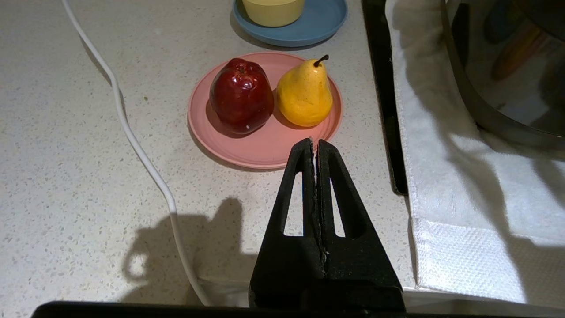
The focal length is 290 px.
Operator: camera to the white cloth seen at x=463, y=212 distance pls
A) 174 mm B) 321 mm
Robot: B
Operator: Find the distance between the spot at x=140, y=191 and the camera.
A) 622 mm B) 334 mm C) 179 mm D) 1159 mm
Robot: B
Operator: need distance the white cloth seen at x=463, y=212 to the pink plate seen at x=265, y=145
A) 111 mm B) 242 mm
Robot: B
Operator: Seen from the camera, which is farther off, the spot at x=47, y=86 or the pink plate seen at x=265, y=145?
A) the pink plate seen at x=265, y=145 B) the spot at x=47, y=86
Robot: B
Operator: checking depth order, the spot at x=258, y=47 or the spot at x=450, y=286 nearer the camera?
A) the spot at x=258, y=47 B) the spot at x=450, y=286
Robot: B
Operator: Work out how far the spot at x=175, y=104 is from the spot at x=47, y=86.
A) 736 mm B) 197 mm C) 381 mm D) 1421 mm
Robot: B
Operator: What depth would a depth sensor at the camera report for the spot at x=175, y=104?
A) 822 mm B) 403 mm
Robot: B
